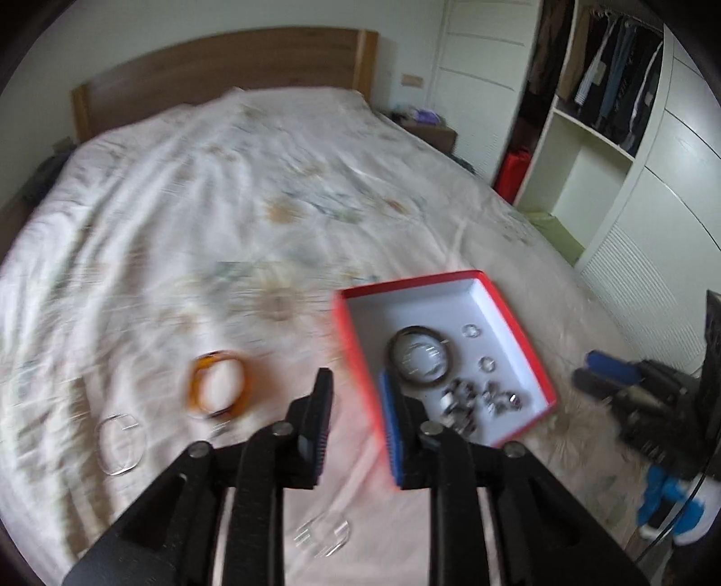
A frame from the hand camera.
1. Taking pixel (191, 422) as the closer one, how much farther is pixel (485, 407)? Report lengths in metres.
I'd say 0.042 metres.
2. Given pixel (198, 230) and pixel (343, 139), return the one farther from the camera.
Probably pixel (343, 139).
3. Of the two, pixel (308, 413) and pixel (563, 255), which is closest to the camera?
It's pixel (308, 413).
4. Taking 0.71 metres as the threshold, is pixel (447, 149) beyond it from the camera? True or false?
True
5. how far is pixel (485, 407) from pixel (191, 422) in real life
Report lengths in metres.
Just about 0.312 metres.
6. dist pixel (447, 149) to pixel (198, 230)? Report lengths in metres.
That's roughly 1.664 metres.
